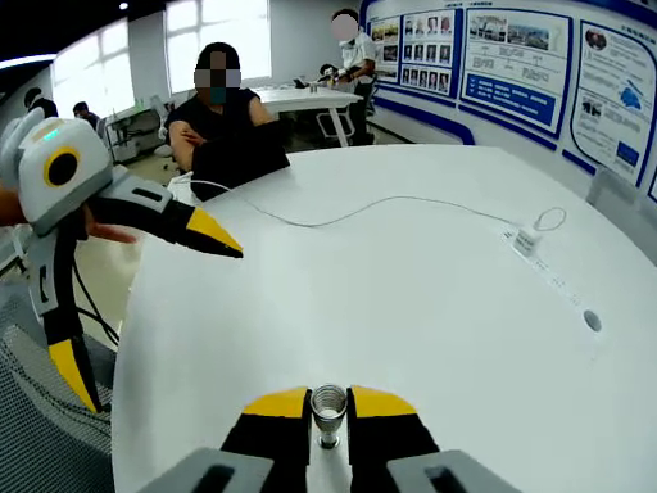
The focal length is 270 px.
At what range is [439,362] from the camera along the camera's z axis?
224 millimetres

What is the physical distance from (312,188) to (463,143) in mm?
2612

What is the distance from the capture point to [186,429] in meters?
0.168

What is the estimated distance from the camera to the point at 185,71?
124.89 inches

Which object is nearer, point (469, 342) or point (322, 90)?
point (469, 342)

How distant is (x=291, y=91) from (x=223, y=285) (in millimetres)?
2622

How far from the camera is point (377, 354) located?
23.6cm

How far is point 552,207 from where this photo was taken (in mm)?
506

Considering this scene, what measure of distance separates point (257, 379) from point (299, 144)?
7.899 feet

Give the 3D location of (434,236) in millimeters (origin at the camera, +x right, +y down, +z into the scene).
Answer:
(159, -16, 387)

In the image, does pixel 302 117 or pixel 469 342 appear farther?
pixel 302 117

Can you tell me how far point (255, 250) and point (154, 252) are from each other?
0.572ft

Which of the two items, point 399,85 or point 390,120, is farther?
point 390,120

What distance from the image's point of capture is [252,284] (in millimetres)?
311

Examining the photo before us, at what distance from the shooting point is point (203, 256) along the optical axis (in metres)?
0.354

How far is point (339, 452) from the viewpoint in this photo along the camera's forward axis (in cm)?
16.3

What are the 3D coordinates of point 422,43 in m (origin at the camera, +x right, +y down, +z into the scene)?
(1.106, -2.449, 2.408)
